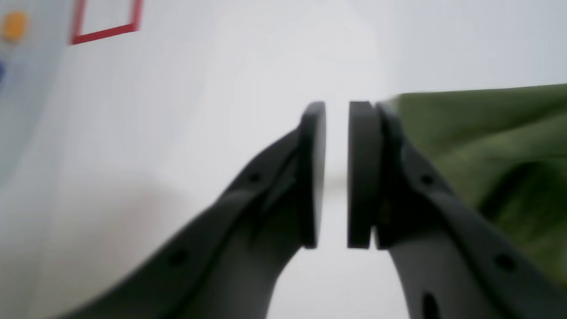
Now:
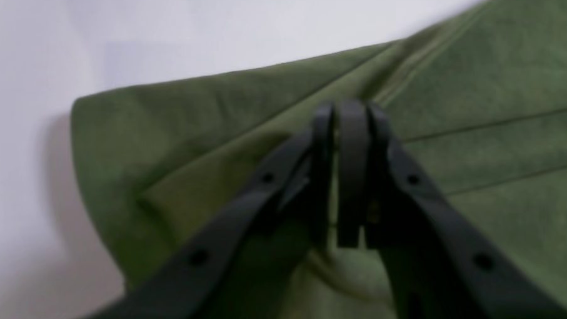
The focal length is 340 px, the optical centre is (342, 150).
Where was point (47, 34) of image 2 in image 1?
[375, 25]
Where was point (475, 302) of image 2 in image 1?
on the gripper
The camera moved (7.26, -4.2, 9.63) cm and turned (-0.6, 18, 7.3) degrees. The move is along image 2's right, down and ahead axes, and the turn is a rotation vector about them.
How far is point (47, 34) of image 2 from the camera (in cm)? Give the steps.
In image 1: (375, 25)
Lens distortion: small
Without the rotation = (375, 25) rotated by (0.6, -18, -7.3) degrees = (250, 21)
Disparity in x = 250 - 47 = 203 px
Pixels from centre = 250 - 342 = -92 px
Depth = (focal length * move right - pixels from centre * move ahead) / disparity = (340 * 7.26 - (-92) * 9.63) / 203 = (2468.4 - (-885.96)) / 203 = 3354.36 / 203 = 16.5 cm
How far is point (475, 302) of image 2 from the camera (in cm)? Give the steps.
In image 1: it moves with the camera, so can't triangulate
Estimated depth ~ 5.6 cm
